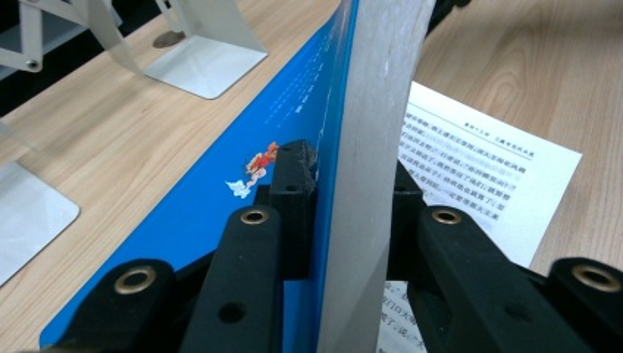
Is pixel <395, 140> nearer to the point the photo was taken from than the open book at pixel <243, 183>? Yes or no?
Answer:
yes
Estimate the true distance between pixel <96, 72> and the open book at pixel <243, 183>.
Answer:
13.8 inches
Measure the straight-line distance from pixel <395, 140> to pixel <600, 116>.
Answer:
8.7 inches
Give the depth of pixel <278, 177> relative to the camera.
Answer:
3.7 inches
